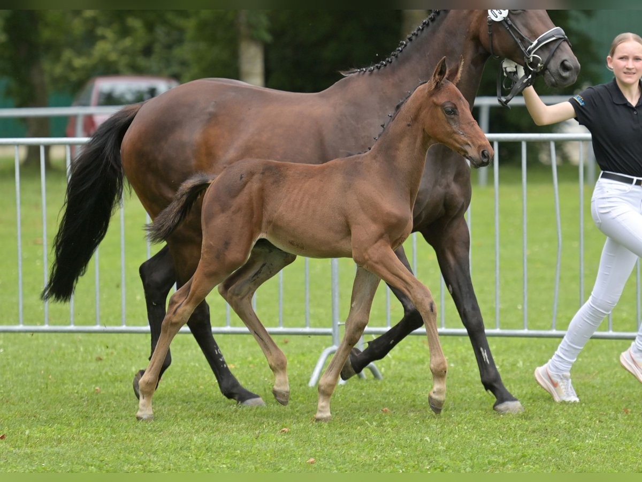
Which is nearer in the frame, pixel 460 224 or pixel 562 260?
pixel 460 224

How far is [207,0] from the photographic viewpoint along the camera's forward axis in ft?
41.1

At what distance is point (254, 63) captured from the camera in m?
37.9

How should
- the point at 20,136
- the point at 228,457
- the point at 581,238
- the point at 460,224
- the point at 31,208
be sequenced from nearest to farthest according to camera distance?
the point at 228,457, the point at 460,224, the point at 581,238, the point at 31,208, the point at 20,136

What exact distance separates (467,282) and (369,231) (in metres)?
1.78

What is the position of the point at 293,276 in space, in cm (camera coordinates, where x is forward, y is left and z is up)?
(2166, 33, -42)

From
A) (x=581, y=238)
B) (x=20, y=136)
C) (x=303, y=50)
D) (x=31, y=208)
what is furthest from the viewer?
(x=20, y=136)

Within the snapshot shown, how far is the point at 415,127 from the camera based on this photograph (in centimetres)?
930

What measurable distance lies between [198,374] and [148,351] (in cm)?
180

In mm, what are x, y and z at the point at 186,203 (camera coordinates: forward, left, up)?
(9937, 732, 205)

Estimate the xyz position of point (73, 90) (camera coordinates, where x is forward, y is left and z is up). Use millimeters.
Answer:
(60312, 8167, 4971)

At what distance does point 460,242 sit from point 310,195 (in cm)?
157

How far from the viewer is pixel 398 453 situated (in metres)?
8.58

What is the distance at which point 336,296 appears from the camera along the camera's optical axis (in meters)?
13.0

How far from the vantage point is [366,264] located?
9086mm

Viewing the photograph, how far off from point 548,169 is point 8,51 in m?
15.1

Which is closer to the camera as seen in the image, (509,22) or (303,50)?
(509,22)

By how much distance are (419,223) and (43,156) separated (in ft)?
14.6

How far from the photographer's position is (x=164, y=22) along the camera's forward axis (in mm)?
53156

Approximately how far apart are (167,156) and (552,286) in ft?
30.7

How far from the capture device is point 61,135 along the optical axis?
5022 centimetres

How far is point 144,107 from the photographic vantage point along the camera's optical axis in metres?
11.7

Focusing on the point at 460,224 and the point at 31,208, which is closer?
the point at 460,224
